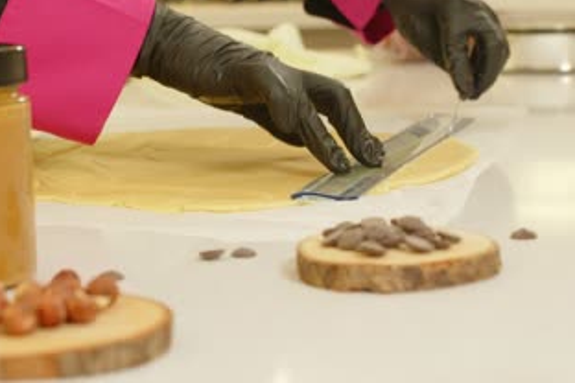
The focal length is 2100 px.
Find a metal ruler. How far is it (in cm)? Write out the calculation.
Location: (391, 162)
Edges: (293, 197), (470, 118)
Size in pixels = sqrt((470 - 293)^2 + (197 - 118)^2) = 194 px
Physical size ≈ 13.9 cm
Depth = focal length * physical size / size in pixels = 2100 * 13.9 / 194 = 150.5 cm
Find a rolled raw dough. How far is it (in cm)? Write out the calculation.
Location: (205, 170)
Edges: (35, 174), (474, 159)
Size in pixels = sqrt((474 - 35)^2 + (174 - 159)^2) = 439 px
Physical size ≈ 30.2 cm
Depth = focal length * physical size / size in pixels = 2100 * 30.2 / 439 = 144.5 cm
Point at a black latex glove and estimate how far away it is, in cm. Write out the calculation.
Location: (257, 89)
Edges: (148, 34), (382, 151)
Size in pixels = sqrt((382 - 148)^2 + (151 - 34)^2) = 262 px
Physical size ≈ 17.2 cm
Depth = focal length * physical size / size in pixels = 2100 * 17.2 / 262 = 137.9 cm
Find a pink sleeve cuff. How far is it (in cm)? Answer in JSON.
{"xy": [74, 45], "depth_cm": 138.6}
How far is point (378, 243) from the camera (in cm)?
109.9
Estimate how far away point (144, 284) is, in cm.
113.5
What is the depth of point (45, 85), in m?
1.396
